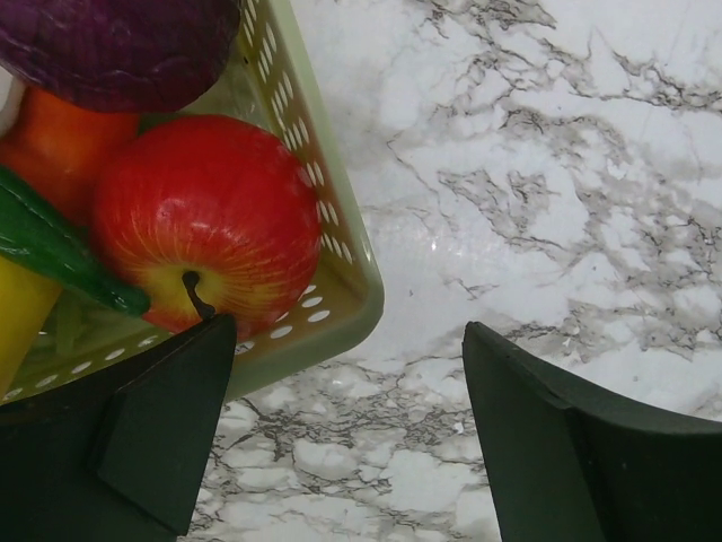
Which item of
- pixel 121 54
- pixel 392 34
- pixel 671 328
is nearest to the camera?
pixel 121 54

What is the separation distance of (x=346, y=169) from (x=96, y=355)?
0.148 meters

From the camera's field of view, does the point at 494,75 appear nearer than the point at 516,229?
Yes

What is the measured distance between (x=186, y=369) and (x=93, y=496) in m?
0.039

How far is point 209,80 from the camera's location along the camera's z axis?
0.439ft

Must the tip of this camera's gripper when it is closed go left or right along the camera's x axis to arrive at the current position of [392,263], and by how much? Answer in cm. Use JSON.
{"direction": "right", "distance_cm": 2.1}

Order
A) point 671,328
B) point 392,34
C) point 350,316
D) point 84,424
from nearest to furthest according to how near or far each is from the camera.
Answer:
point 84,424 → point 350,316 → point 392,34 → point 671,328

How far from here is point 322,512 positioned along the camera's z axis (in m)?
0.261

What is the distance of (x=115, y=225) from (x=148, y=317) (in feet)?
0.124

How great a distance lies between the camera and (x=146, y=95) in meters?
0.121

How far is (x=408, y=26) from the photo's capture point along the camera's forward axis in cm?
21.6

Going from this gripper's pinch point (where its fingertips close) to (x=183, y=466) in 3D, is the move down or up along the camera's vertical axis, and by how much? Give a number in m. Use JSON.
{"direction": "down", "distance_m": 0.029}

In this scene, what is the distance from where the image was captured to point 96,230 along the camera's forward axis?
0.426 ft

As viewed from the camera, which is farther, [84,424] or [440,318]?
[440,318]

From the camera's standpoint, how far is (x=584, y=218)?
262mm

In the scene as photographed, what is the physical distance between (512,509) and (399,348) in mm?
154

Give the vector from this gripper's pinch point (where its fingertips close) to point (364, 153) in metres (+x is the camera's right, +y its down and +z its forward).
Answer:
(0.007, -0.081, 0.075)

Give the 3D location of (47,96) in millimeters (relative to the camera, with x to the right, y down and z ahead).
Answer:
(-89, -51, 123)

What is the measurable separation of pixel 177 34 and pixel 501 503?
14.5cm

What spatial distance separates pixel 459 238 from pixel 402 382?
0.290 ft

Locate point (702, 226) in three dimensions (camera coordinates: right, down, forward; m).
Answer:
(0.220, -0.032, 0.284)

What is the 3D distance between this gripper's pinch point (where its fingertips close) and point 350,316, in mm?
10

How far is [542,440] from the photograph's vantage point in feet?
0.270

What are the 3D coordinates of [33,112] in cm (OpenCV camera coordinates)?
(-9.3, -4.6, 12.3)

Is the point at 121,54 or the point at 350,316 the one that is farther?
the point at 350,316

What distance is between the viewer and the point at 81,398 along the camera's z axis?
0.079m

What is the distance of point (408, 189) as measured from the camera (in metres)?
0.233
